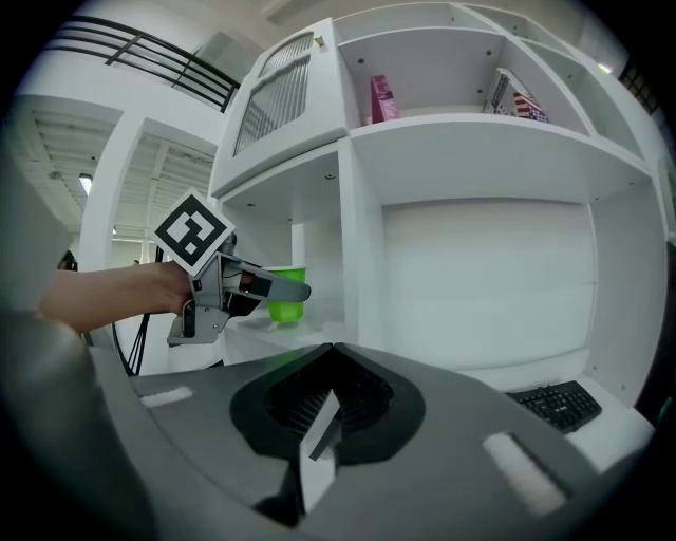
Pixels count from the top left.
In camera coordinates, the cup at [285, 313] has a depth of 21.5 cm.
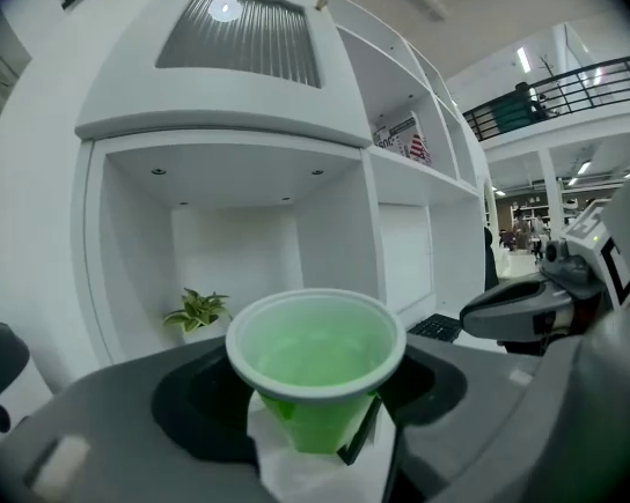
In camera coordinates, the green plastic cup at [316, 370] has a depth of 10.2 cm.
